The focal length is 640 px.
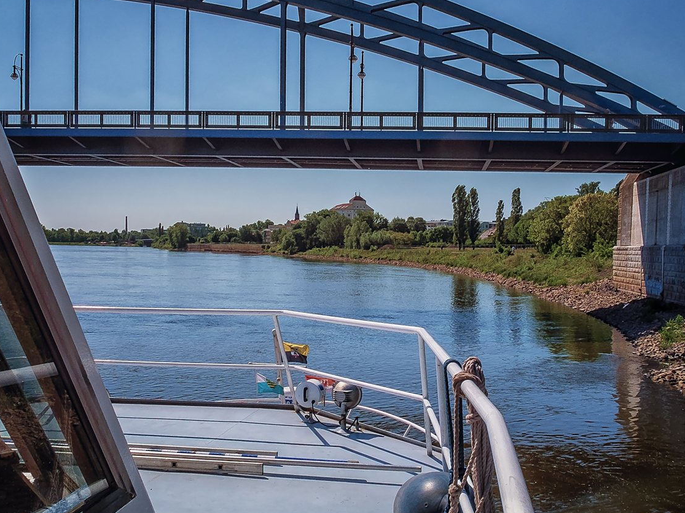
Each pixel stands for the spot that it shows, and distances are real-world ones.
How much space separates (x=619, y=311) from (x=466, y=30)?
14950 mm

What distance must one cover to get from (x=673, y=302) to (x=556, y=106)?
11.7 meters

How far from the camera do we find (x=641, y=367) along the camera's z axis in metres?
16.0

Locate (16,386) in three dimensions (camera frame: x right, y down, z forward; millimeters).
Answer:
(-667, 268, 1311)

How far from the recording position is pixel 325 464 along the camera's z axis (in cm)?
370

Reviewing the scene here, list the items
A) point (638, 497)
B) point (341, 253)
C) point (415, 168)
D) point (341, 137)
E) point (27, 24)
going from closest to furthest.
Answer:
1. point (638, 497)
2. point (341, 137)
3. point (415, 168)
4. point (27, 24)
5. point (341, 253)

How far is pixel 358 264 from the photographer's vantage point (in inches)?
2422

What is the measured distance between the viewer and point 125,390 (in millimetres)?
13132

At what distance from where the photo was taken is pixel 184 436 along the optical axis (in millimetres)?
4247

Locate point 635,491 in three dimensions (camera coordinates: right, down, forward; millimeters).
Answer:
(3833, 3081, 8198)

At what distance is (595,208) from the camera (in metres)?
44.9

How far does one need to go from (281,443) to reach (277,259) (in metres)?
63.6

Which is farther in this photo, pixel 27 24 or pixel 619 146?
pixel 27 24

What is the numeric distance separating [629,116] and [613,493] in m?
16.7

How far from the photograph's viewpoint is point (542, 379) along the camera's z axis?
582 inches

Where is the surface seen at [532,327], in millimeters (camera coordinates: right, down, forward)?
(6908, 2576, 22945)

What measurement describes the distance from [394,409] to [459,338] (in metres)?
9.74

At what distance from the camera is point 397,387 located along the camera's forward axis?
1328 cm

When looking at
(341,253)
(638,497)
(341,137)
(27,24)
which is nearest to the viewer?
(638,497)

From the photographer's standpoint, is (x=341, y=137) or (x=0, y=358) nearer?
(x=0, y=358)

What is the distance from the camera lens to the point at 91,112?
23052 mm

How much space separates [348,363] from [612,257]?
2282 centimetres
